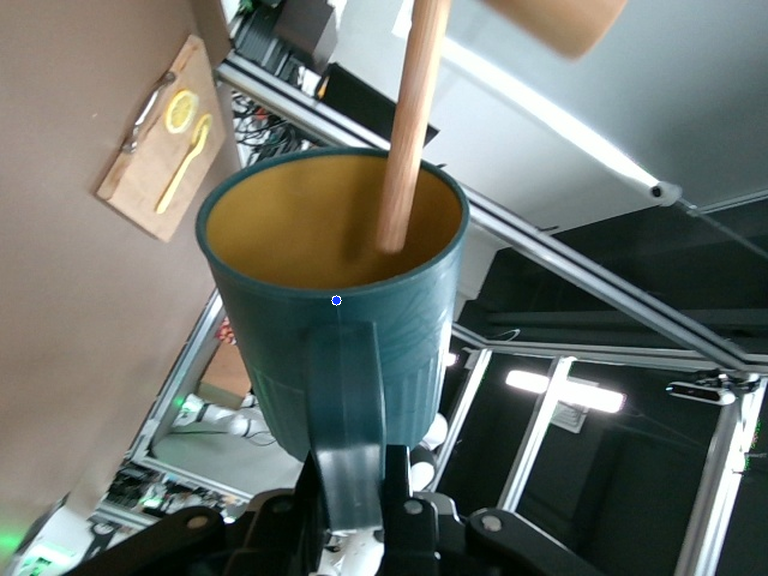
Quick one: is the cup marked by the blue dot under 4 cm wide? No.
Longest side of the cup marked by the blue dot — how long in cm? 10.7 cm.
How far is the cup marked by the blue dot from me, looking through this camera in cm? 10.9 cm.
